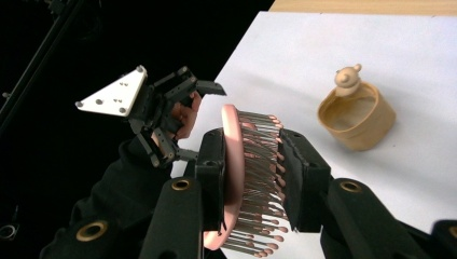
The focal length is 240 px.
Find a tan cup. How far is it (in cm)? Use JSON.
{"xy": [356, 116], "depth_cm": 34.8}
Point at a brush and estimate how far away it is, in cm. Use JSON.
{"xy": [251, 189], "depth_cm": 10.5}
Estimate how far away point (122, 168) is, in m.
0.41
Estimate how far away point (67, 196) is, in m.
1.14
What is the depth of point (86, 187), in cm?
116.5
